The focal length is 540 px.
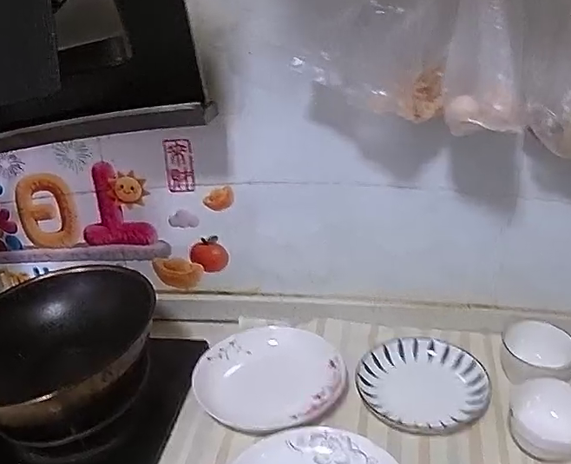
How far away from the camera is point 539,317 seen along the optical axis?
2.573ft

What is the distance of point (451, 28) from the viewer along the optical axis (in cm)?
56.7

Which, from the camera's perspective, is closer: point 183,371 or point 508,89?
point 508,89

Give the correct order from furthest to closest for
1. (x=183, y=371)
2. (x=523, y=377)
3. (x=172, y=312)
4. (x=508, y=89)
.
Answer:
1. (x=172, y=312)
2. (x=183, y=371)
3. (x=523, y=377)
4. (x=508, y=89)

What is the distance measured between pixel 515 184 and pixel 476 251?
12.2cm

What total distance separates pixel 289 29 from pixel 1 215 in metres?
0.596

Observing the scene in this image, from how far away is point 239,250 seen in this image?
843mm

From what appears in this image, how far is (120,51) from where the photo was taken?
0.629m

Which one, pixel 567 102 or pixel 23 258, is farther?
pixel 23 258

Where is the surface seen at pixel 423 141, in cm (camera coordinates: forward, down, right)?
(70.9, -12.9, 18.2)

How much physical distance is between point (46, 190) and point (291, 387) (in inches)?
20.70

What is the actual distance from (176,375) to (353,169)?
393 mm

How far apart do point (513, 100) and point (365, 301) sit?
16.12 inches

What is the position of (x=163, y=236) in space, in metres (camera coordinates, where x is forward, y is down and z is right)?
(0.856, 0.001, -0.197)

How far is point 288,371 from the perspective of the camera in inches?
30.01

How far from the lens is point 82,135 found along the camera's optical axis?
0.683m

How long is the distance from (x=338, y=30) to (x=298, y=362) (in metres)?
0.471

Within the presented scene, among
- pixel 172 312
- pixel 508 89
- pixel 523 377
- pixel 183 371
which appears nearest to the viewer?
pixel 508 89

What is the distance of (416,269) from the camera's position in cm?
80.2

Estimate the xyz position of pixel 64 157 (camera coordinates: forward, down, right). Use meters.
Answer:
(0.814, -0.137, -0.355)

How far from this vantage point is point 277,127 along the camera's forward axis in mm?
740

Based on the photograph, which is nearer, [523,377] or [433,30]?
[433,30]

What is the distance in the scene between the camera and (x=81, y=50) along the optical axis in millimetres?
641
